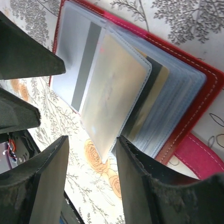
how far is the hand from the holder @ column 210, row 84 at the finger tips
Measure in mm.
84 millimeters
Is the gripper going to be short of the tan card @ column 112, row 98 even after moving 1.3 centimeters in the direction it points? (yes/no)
Yes
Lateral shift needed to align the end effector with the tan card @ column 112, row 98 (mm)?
Right by 16 millimeters
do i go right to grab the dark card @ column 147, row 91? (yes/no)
Yes
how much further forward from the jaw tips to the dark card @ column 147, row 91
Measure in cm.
1.3 centimeters
